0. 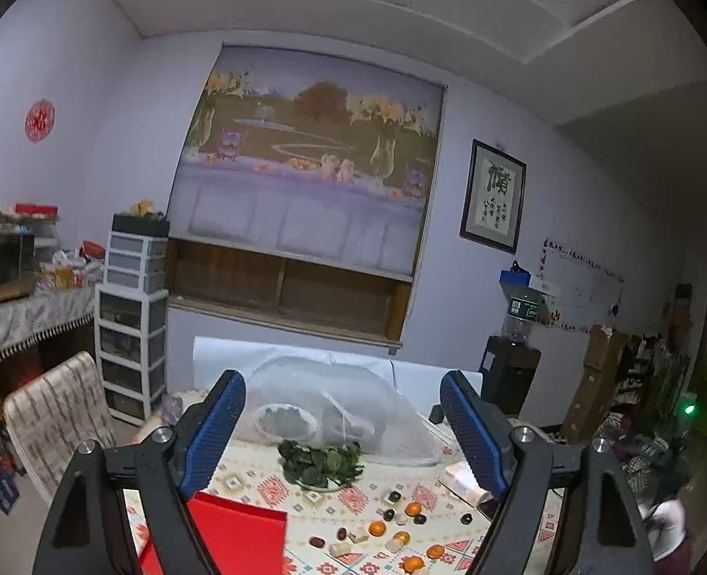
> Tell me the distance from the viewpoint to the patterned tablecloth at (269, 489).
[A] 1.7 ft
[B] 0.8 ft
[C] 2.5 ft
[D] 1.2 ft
A
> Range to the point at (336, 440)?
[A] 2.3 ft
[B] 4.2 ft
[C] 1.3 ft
A
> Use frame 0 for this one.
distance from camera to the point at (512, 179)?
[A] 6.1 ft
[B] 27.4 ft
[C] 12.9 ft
A
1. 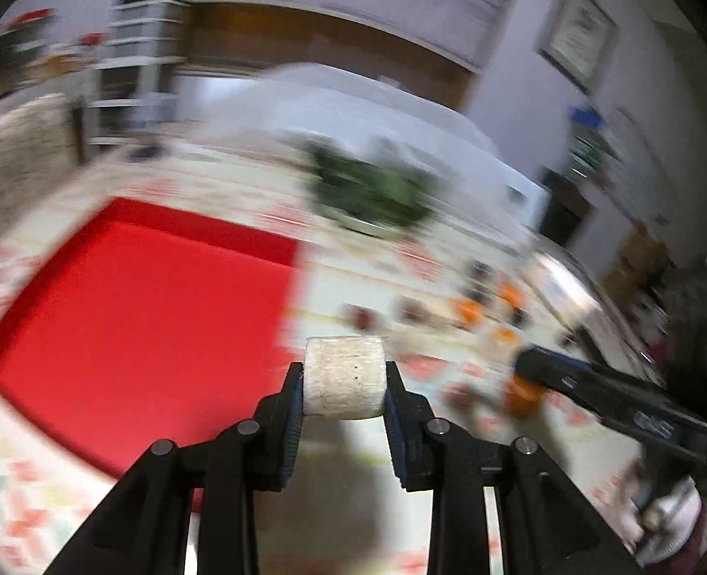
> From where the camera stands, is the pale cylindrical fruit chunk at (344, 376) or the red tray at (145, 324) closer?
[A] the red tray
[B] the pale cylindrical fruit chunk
B
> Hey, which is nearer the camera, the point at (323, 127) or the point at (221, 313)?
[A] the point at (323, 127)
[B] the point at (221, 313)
B
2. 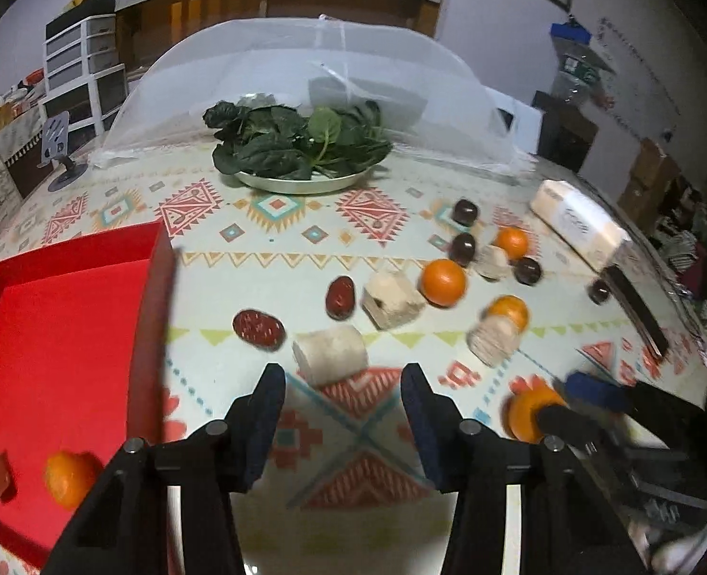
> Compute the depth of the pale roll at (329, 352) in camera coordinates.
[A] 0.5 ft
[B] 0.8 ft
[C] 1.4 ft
A
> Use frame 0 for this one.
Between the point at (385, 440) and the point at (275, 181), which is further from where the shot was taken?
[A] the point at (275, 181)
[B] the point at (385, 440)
A
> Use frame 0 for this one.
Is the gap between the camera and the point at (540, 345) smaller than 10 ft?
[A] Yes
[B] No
A
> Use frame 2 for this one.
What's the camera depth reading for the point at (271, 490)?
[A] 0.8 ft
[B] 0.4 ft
B
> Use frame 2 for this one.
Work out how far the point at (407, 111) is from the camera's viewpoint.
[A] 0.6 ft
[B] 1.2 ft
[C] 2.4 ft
B
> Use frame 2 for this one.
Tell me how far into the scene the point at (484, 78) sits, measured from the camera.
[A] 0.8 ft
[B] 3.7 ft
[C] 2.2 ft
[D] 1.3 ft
B
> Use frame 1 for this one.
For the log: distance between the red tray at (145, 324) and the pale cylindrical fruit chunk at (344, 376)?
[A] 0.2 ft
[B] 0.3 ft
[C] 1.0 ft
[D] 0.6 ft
D
